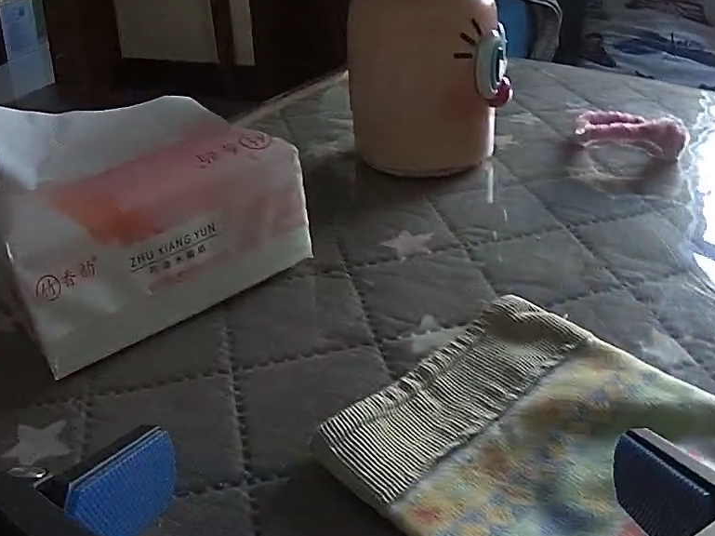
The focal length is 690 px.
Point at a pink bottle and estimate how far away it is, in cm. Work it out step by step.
Position in the image: (430, 84)
Endpoints: (348, 36), (502, 30)
Size in pixels = sqrt((502 - 348)^2 + (36 - 30)^2) = 154 px
Real size: about 8.2 cm
Depth = focal length * real size / size in pixels = 690 * 8.2 / 154 = 36.7 cm
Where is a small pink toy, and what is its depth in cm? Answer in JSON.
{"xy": [662, 134], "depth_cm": 38.2}
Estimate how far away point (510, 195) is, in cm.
35.8
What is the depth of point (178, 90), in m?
2.779
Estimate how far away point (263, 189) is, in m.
0.270
